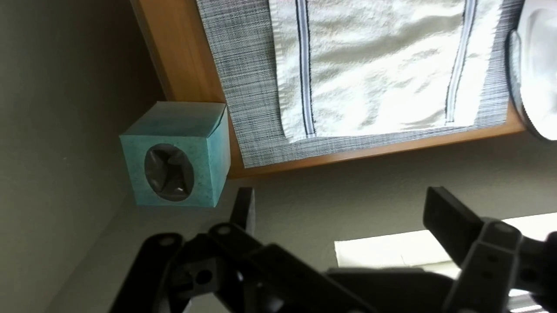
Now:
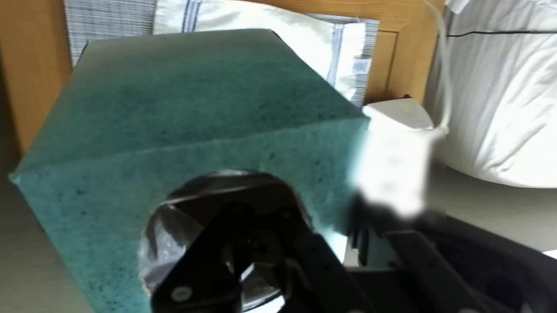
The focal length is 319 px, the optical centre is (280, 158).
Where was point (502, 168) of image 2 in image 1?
out of view
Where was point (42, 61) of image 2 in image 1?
[178, 25]
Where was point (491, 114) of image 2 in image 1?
out of view
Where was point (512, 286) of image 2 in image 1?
on the gripper
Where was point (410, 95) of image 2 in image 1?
out of view
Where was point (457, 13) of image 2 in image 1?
out of view
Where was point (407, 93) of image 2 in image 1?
out of view
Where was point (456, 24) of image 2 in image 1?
out of view
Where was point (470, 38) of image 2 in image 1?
out of view
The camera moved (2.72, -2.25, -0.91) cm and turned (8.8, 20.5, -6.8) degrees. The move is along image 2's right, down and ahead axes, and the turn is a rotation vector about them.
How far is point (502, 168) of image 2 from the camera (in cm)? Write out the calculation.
Match in image 1: out of view, so can't triangulate
Depth by eye ≈ 76.3 cm
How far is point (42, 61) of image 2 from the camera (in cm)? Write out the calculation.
Match in image 1: (178, 25)
Lens distortion: small
Without the rotation = (178, 25) rotated by (-8.8, -20.5, 6.8) degrees = (58, 41)
Shift in y = 41 - 61 = -20 px
Pixels from centre = 41 - 158 = -117 px
Depth = (focal length * move down - pixels from centre * move ahead) / shift = (319 * (-2.25) - (-117) * (-0.91)) / (-20) = (-717.75 - 106.47) / (-20) = -824.22 / (-20) = 41.2 cm
